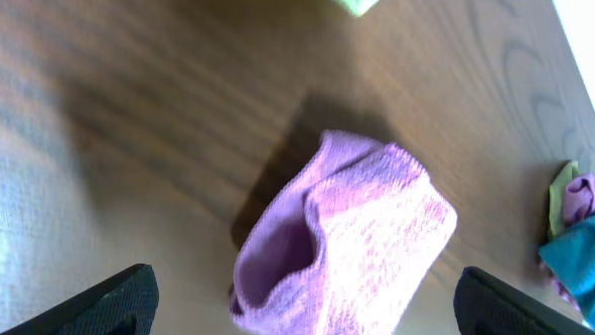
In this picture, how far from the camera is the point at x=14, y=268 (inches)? 5.2 inches
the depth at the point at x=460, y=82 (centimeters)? 28.9 centimeters
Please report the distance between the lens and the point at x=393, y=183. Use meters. 0.177 meters
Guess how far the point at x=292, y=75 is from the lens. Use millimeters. 189 millimeters
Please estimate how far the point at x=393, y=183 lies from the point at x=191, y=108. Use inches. 4.4 inches
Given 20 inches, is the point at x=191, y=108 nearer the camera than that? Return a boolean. true
